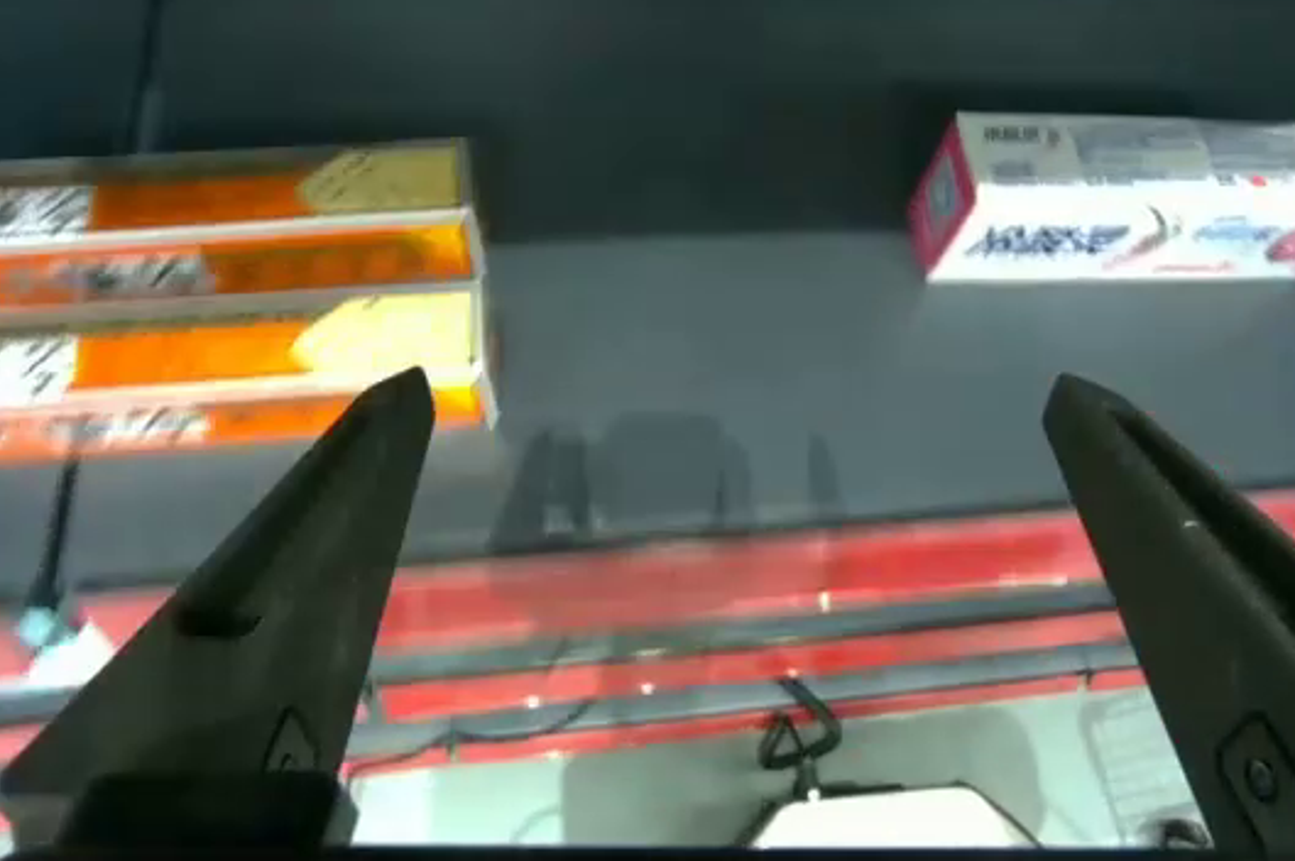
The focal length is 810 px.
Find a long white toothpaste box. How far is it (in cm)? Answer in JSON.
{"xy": [1063, 196], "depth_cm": 30.6}
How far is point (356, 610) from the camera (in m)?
0.100
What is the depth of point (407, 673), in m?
0.287
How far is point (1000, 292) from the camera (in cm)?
35.0
